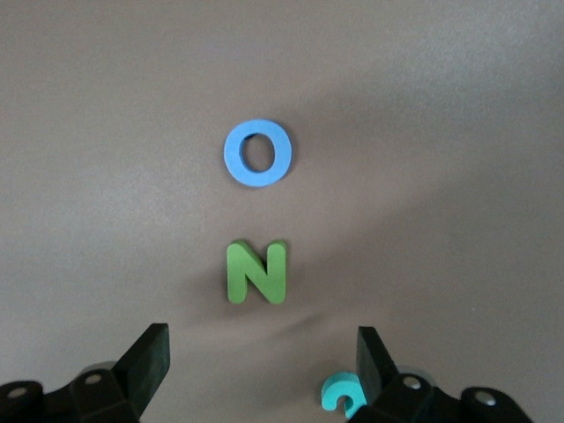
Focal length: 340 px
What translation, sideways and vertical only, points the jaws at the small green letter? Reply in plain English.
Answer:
1.0 cm to the left and 3.4 cm up, then it's aligned.
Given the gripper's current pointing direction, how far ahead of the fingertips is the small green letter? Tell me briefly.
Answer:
Roughly 1.3 cm ahead of the tips.
